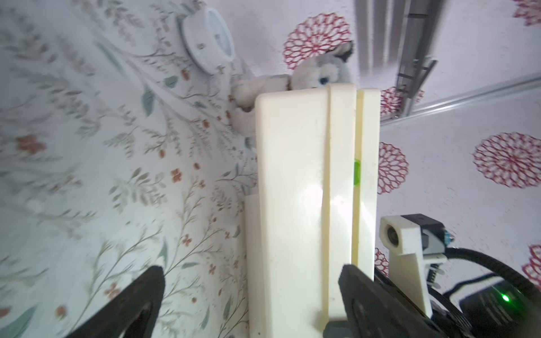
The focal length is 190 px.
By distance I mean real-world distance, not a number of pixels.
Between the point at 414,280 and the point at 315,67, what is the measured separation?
12.36 inches

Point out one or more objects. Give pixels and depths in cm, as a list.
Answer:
- box (292, 190): 15.9 cm

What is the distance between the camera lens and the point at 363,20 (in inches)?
17.94

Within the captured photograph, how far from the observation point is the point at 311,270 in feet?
0.55

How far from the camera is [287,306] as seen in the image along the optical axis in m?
0.17

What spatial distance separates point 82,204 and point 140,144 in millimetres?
77

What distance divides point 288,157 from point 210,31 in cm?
25.3

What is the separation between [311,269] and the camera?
168mm

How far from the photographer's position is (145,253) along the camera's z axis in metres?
0.20

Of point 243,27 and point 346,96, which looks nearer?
point 346,96

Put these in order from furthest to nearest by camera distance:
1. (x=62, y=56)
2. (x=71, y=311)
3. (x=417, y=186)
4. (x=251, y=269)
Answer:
1. (x=417, y=186)
2. (x=251, y=269)
3. (x=62, y=56)
4. (x=71, y=311)

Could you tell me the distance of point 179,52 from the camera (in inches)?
11.62

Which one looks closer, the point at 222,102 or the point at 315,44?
the point at 222,102

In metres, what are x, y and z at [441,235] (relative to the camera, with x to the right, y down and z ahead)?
(0.182, 0.063, 0.186)

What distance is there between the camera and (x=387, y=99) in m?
0.72

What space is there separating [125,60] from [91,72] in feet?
0.14

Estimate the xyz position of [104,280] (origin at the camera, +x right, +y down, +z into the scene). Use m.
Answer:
(-0.135, 0.095, 0.167)

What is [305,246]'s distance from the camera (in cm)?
16.5
